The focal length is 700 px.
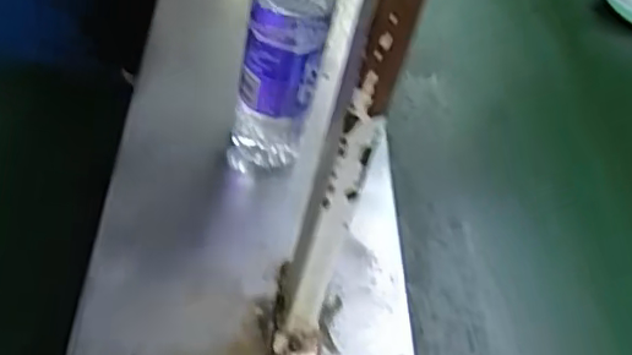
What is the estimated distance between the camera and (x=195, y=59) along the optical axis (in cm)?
65.1

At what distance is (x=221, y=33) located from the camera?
2.157ft

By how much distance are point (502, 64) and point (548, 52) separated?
0.158ft

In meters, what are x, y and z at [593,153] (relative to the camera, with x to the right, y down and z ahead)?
(0.263, -0.023, 0.686)

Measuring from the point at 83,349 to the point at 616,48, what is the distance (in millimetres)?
642

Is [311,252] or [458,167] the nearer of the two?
[311,252]

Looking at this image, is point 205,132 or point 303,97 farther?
point 205,132

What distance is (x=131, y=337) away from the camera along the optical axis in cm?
47.8

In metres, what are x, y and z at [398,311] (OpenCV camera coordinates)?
(0.060, 0.098, 0.527)

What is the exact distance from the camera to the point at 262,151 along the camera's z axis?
0.59 metres

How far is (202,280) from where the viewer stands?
521mm

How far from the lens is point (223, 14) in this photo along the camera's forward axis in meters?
0.67

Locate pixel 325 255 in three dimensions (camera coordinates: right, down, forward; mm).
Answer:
(5, 47, 431)

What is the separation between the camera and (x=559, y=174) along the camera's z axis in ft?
2.24

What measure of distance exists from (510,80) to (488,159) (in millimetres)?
100

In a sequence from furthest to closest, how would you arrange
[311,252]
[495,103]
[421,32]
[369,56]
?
[421,32] → [495,103] → [311,252] → [369,56]

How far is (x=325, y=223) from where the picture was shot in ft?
1.33

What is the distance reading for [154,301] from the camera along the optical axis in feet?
1.65

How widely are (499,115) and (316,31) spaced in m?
0.28

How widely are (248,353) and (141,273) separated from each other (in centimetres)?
10.5

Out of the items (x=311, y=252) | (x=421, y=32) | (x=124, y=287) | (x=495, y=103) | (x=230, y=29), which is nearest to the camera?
(x=311, y=252)

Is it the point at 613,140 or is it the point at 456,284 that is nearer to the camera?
the point at 456,284
